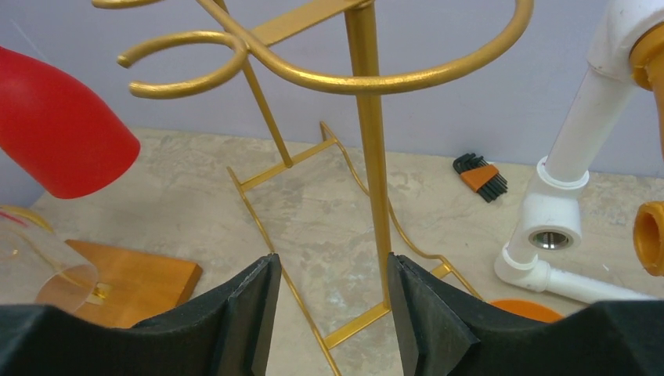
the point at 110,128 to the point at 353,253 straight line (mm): 282
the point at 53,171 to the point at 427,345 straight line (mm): 303
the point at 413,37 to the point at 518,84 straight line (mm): 133
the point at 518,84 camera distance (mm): 390
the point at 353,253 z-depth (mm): 419
